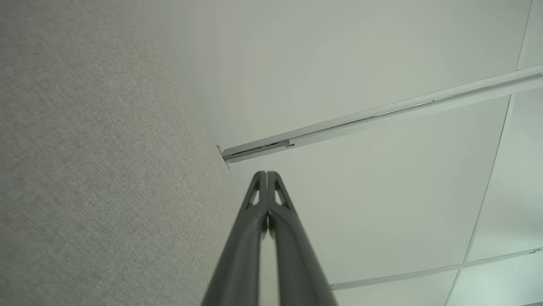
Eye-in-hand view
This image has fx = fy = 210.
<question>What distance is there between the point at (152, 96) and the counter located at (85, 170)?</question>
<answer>0.138 m</answer>
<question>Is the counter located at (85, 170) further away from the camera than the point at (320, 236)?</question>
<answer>no</answer>
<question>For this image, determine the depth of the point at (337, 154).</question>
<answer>Around 0.815 m.</answer>
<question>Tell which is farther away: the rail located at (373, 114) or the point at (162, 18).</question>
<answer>Looks like the rail located at (373, 114).</answer>
